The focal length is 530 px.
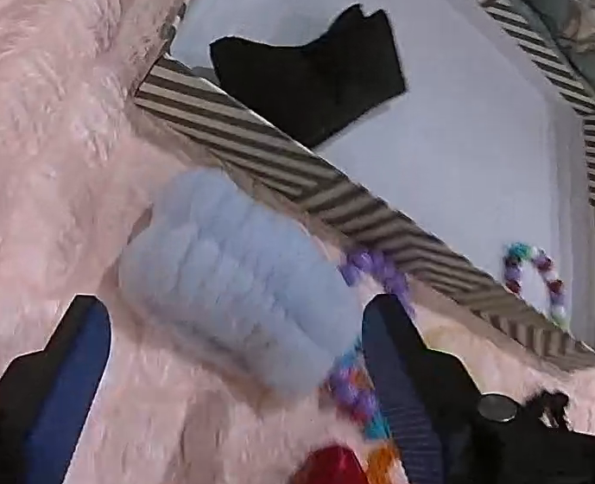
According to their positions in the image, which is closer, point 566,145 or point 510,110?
point 510,110

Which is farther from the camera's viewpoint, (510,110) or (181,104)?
(510,110)

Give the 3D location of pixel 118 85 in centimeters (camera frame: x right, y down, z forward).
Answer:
(-6.6, -5.7, 18.3)

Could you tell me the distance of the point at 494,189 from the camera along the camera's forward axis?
1.053 ft

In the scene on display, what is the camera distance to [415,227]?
211 millimetres

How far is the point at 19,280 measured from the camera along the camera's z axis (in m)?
0.14

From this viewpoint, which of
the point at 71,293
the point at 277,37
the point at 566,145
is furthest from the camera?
the point at 566,145

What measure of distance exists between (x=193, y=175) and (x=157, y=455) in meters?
0.09

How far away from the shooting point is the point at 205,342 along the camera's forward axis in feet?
0.55

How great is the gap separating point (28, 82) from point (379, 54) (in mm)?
163

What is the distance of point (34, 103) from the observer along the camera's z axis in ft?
0.51

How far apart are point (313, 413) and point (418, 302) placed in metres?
0.08

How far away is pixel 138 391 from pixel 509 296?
0.577 ft

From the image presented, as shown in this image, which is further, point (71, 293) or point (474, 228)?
point (474, 228)

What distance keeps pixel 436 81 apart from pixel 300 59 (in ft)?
0.44

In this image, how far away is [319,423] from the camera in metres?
0.20

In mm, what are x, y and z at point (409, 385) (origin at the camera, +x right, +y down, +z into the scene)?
(20, 26, 91)

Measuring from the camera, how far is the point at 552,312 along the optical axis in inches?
12.89

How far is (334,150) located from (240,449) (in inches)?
5.56

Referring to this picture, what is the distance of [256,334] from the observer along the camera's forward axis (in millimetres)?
160

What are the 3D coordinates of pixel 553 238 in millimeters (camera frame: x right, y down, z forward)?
(186, 3, 354)

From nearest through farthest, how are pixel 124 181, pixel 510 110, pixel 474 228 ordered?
1. pixel 124 181
2. pixel 474 228
3. pixel 510 110

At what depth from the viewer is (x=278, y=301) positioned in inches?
6.28
